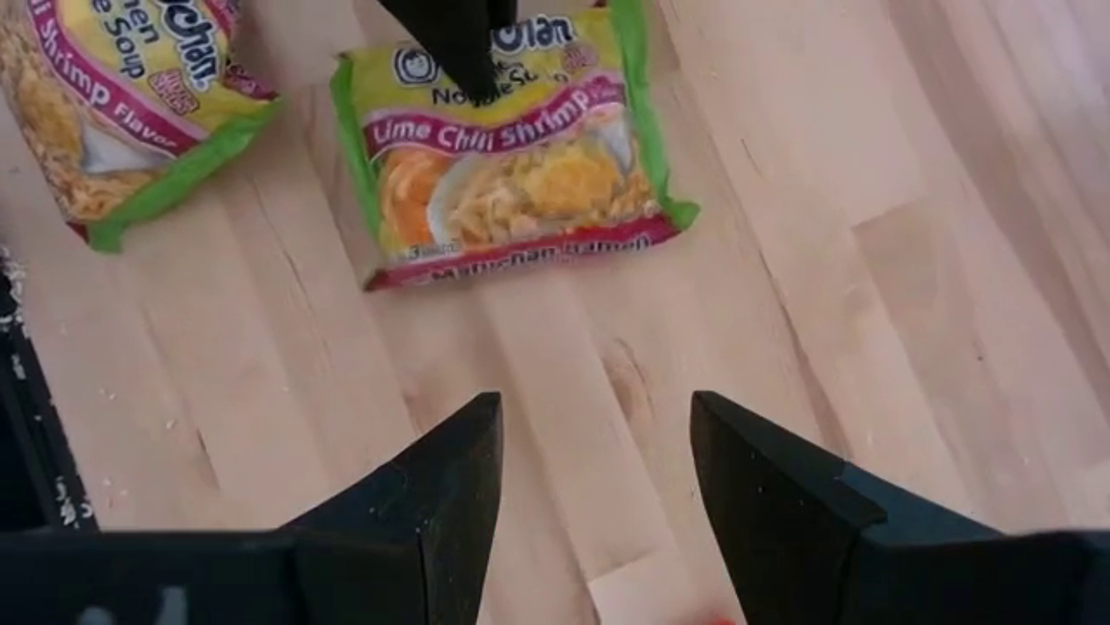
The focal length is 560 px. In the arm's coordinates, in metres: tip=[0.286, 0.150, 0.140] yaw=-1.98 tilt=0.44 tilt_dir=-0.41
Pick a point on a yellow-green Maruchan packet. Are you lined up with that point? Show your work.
Yellow-green Maruchan packet: pixel (512, 141)
Where the gripper would land: (571, 382)
Gap right in the image ≈ -0.027 m
Gap up in the image ≈ 0.102 m
Image right, in the arm's axes = (cos(yaw), sin(yaw)) = (cos(-1.98), sin(-1.98)) = (-0.398, -0.917)
Image up, in the arm's axes = (-sin(yaw), cos(yaw)) = (0.917, -0.398)
Move = gap right * image right + gap up * image up = -0.027 * (-0.398, -0.917) + 0.102 * (0.917, -0.398) = (0.104, -0.016) m
Goal = tip + move = (0.286, 0.150) + (0.104, -0.016) = (0.390, 0.134) m
Distance to move = sqrt(0.104^2 + (-0.016)^2) = 0.105 m
Lined up (within 0.02 m)? 0.105 >= 0.02, so no
